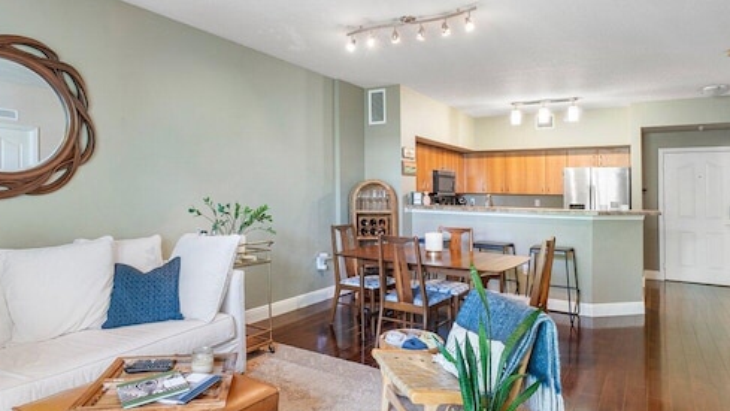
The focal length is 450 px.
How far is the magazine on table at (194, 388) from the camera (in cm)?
182.3
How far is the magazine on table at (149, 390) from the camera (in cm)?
178.1
